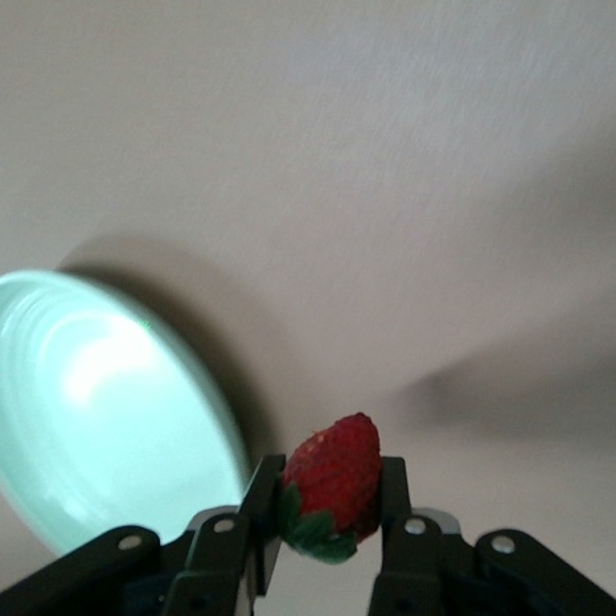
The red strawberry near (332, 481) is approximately 2.6 cm in width.
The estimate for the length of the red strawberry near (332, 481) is 3.6 cm.
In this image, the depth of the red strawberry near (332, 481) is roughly 13.0 cm.
